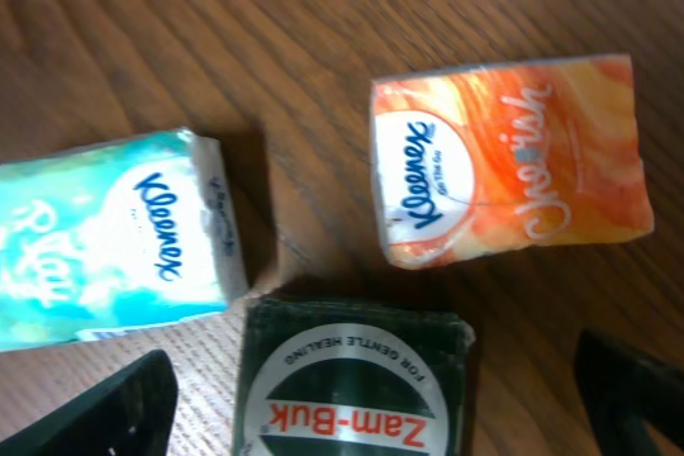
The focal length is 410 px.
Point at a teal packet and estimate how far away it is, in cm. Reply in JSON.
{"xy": [103, 255], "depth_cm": 10.9}
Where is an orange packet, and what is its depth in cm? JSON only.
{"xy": [508, 172], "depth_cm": 11.0}
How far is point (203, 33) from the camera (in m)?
0.14
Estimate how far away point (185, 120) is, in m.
0.14
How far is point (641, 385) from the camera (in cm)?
7.3
